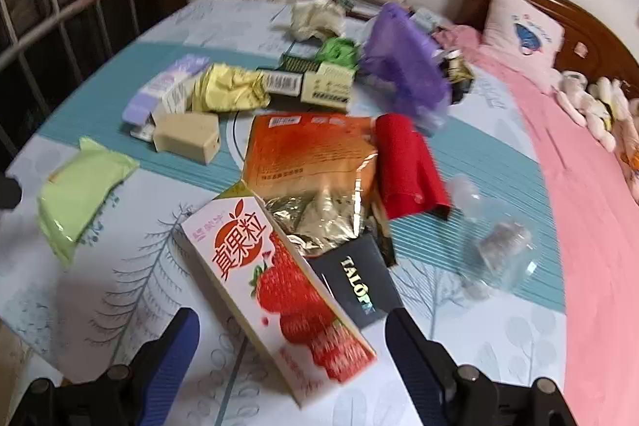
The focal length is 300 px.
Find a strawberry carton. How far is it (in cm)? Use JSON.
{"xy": [282, 286], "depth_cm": 15.9}
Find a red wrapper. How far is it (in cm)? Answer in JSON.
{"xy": [408, 169], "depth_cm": 20.1}
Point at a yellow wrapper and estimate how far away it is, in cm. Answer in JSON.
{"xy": [228, 88], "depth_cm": 24.3}
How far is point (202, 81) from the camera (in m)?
0.25
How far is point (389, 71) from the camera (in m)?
0.30
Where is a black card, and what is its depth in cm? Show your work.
Position in the image: (354, 286)
Edges: (340, 245), (378, 321)
Size in the image = √((378 − 340)² + (321 − 245)²) = 85 px
True size ≈ 6.0 cm
Depth = focal length × true size ÷ size in the image = 300 × 6.0 ÷ 85 = 21.2 cm
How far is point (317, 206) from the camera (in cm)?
21.6
